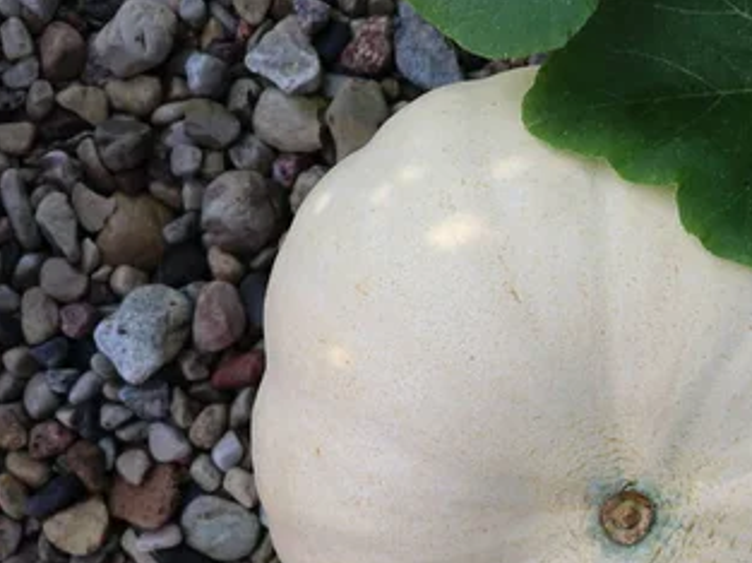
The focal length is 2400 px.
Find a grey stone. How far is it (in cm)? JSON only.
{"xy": [145, 330], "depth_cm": 145.0}
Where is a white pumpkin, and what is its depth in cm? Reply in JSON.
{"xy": [585, 446], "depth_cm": 117.4}
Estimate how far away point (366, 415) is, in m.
1.190
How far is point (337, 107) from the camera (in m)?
1.459
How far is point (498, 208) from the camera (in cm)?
117.9
